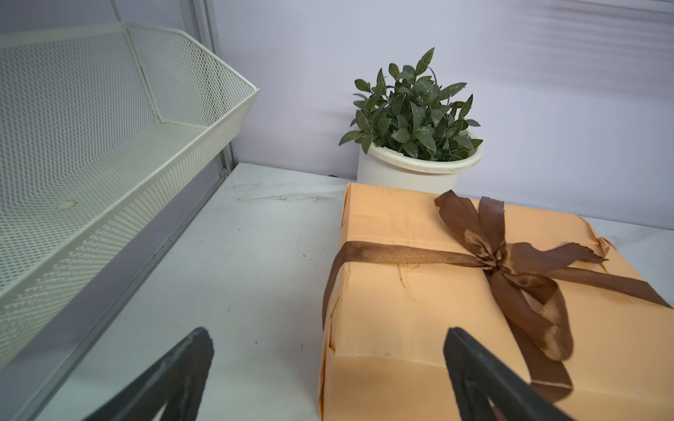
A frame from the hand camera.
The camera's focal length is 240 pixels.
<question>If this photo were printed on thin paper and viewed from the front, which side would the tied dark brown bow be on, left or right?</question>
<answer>Right.</answer>
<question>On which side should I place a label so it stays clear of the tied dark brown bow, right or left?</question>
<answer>Left.</answer>
